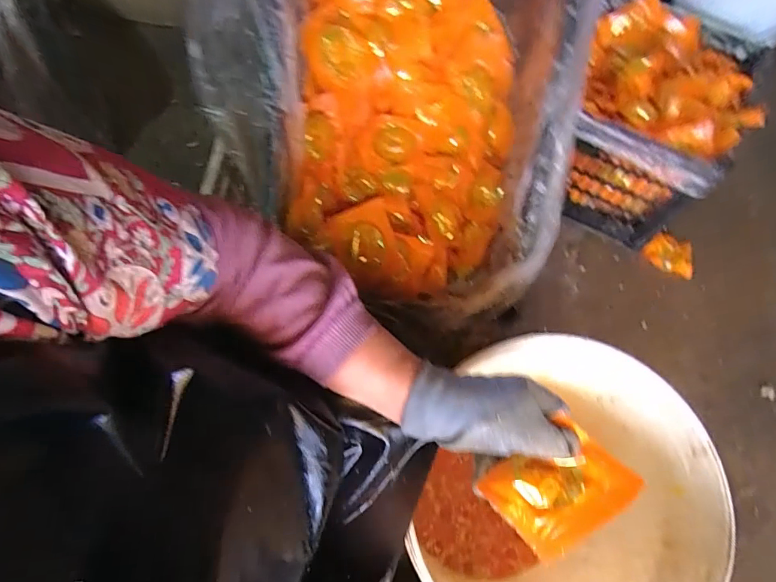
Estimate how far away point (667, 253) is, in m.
0.89
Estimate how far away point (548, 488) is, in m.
0.34
